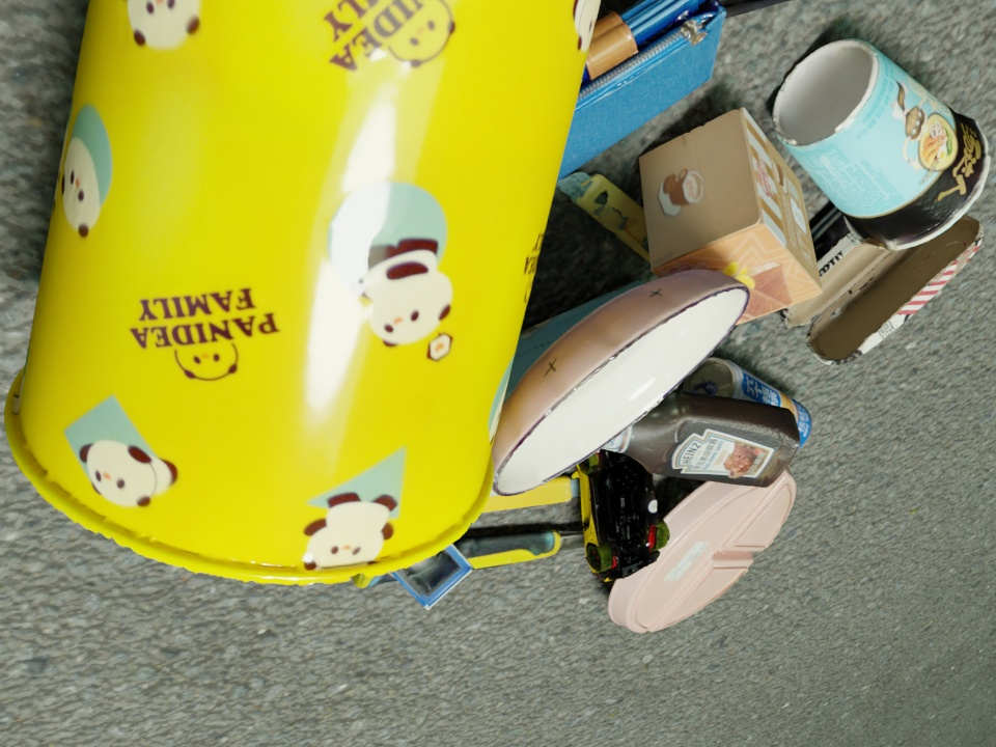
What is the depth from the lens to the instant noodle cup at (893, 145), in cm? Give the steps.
Edge pixels: (788, 75), (963, 216)
Physical span across the line of sight ~ 15.1 cm
Apparent span = sqrt((963 - 788)**2 + (216 - 75)**2) = 225 px
Focal length ~ 950 px
Distance = focal length * physical span / apparent span = 950 * 15.1 / 225 = 63.8 cm
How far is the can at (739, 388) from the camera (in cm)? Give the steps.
Edge pixels: (691, 374), (810, 430)
Physical span across the line of sight ~ 11.3 cm
Apparent span = sqrt((810 - 691)**2 + (430 - 374)**2) = 132 px
Distance = focal length * physical span / apparent span = 950 * 11.3 / 132 = 81.3 cm
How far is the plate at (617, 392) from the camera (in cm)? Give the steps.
Edge pixels: (493, 490), (749, 289)
Physical span across the line of sight ~ 19.5 cm
Apparent span = sqrt((749 - 493)**2 + (490 - 289)**2) = 325 px
Distance = focal length * physical span / apparent span = 950 * 19.5 / 325 = 57.0 cm
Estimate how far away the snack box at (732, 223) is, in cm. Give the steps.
Edge pixels: (706, 122), (746, 321)
Physical span across the line of sight ~ 13.1 cm
Apparent span = sqrt((746 - 706)**2 + (321 - 122)**2) = 203 px
Distance = focal length * physical span / apparent span = 950 * 13.1 / 203 = 61.3 cm
